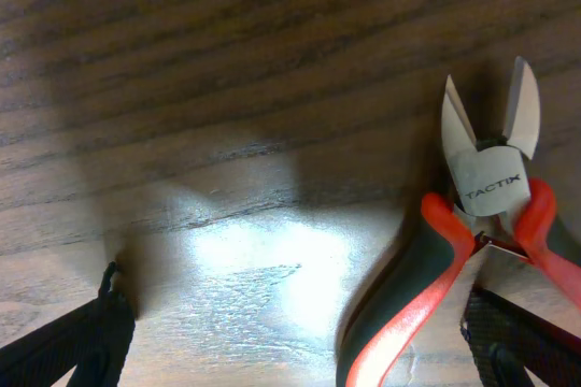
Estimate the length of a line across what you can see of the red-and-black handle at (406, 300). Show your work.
Real size: about 1.3 cm
Edges: (380, 285), (430, 314)
Size in pixels = sqrt((430 - 380)^2 + (314 - 285)^2) = 58 px
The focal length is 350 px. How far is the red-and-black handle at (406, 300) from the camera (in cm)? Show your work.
Depth = focal length * real size / size in pixels = 350 * 1.3 / 58 = 7.8 cm
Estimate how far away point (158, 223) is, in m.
0.083
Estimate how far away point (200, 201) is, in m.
0.080
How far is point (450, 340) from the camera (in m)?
0.102
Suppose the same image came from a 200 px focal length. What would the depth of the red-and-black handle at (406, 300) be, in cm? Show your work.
Depth = focal length * real size / size in pixels = 200 * 1.3 / 58 = 4.5 cm
